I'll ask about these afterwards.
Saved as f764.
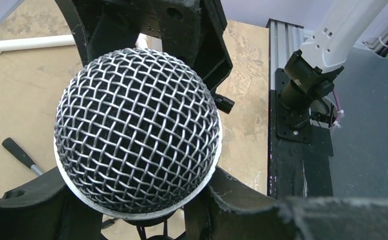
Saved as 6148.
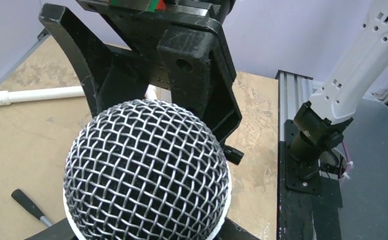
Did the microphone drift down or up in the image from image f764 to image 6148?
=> down
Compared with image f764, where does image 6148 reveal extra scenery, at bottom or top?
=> top
